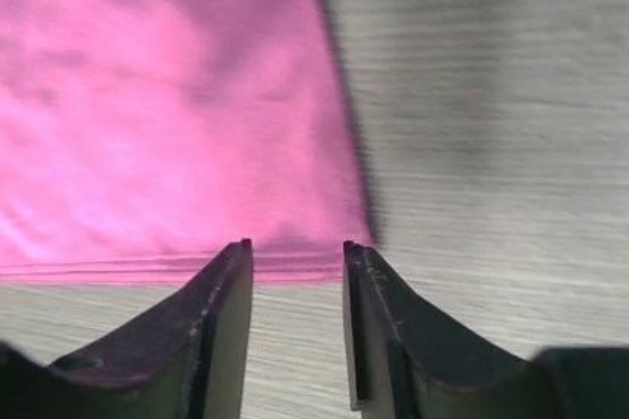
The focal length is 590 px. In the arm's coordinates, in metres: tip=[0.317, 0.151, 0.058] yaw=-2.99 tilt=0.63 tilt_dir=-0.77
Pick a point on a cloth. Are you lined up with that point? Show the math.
Cloth: pixel (83, 86)
Spot straight below the gripper: (356, 194)
Offset right in the image ≈ -0.103 m
Offset up in the image ≈ 0.025 m
Image right, in the arm's axes = (cos(yaw), sin(yaw)) = (cos(-2.99), sin(-2.99)) = (-0.989, -0.151)
Image up, in the arm's axes = (-sin(yaw), cos(yaw)) = (0.151, -0.989)
Move = offset right * image right + offset up * image up = -0.103 * (-0.989, -0.151) + 0.025 * (0.151, -0.989) = (0.106, -0.009) m
Goal = tip + move = (0.317, 0.151) + (0.106, -0.009) = (0.423, 0.142) m
Distance to move = sqrt(0.106^2 + (-0.009)^2) = 0.106 m
Lined up (within 0.02 m)? 0.106 >= 0.02, so no
